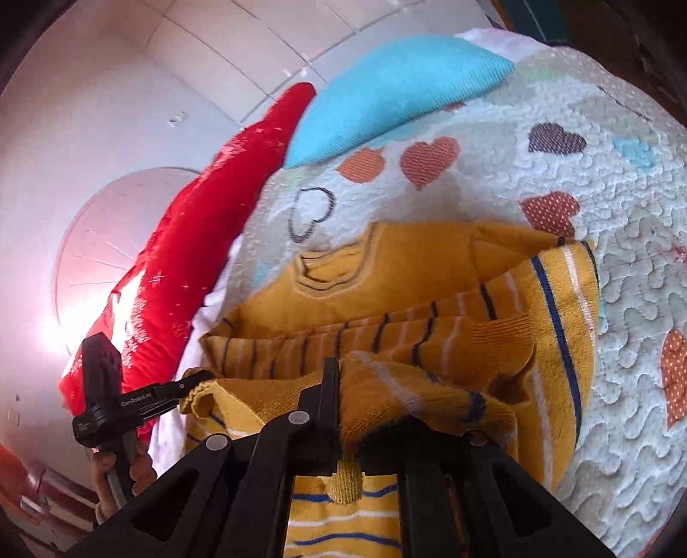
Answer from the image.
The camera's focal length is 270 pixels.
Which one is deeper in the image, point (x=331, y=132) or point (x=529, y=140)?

point (x=331, y=132)

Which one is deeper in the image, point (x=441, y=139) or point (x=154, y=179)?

point (x=154, y=179)

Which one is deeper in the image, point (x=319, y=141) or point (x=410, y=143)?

point (x=319, y=141)

